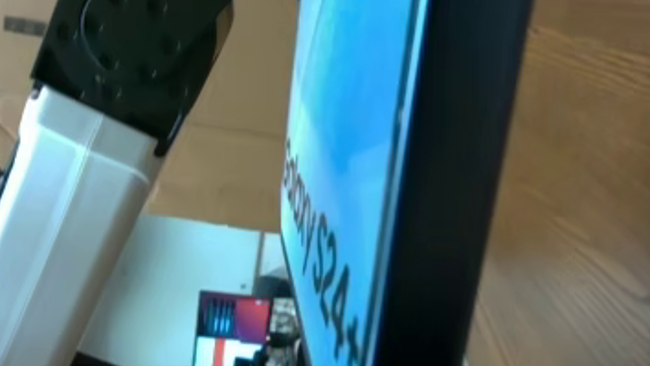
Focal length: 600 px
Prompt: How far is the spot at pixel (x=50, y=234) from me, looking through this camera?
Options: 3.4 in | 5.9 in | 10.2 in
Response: 10.2 in

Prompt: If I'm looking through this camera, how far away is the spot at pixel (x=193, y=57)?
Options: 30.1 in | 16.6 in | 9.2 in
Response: 9.2 in

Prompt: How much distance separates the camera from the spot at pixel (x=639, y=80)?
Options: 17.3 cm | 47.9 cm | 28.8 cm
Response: 47.9 cm

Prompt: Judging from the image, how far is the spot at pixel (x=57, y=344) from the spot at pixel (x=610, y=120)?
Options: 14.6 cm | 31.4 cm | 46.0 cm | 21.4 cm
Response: 46.0 cm

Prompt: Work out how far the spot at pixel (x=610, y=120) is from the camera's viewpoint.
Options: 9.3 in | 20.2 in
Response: 20.2 in

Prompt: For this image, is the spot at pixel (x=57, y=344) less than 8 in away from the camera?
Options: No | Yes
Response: No

